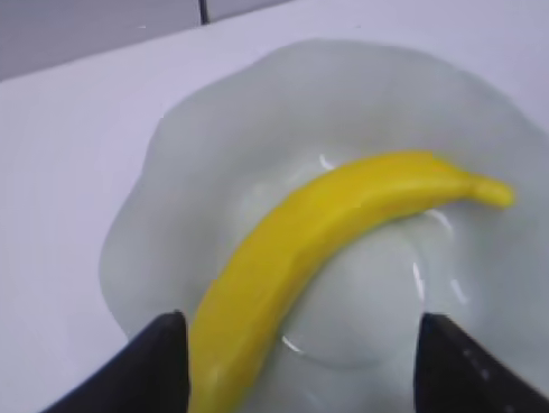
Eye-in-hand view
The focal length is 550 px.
The left-right offset of the pale green plate at pixel [513, 147] with respect to the end effector is 10.4 centimeters to the right.
The approach depth from the fingertips to the pale green plate at pixel [513, 147] is about 15.7 centimeters.
The along-axis distance from the fingertips to the banana at pixel [312, 237] works out to 12.4 centimeters.
